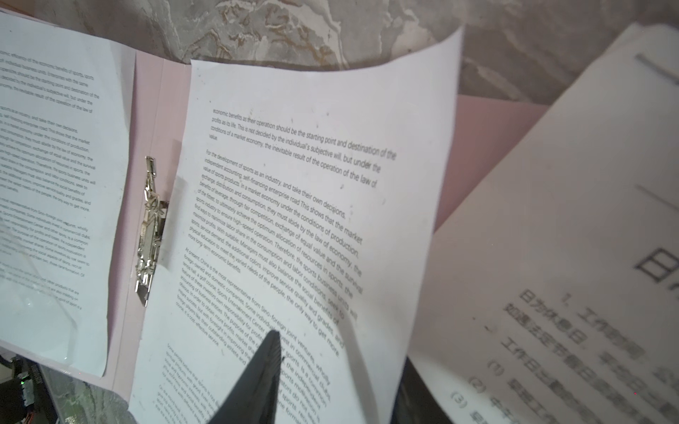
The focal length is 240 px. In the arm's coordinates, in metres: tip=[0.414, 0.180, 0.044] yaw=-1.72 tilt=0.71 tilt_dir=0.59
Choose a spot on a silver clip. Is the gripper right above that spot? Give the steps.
Silver clip: at (154, 206)
Going straight down, the gripper lands at: (345, 320)
Error right in the picture: about -0.159 m
Error up in the picture: about 0.054 m
Picture right, in the arm's axes = (cos(yaw), sin(yaw)) = (cos(-1.72), sin(-1.72)) = (-0.149, -0.989)
Picture up, in the arm's axes = (-sin(yaw), cos(yaw)) = (0.989, -0.149)
Move = error right * picture right + error up * picture up = -0.159 * (-0.149, -0.989) + 0.054 * (0.989, -0.149) = (0.077, 0.149) m
New position = tip + move = (0.414, 0.180) + (0.077, 0.149) = (0.491, 0.329) m
Length of the move = sqrt(0.077^2 + 0.149^2) = 0.168 m
Lined up (within 0.02 m)? 0.168 >= 0.02, so no
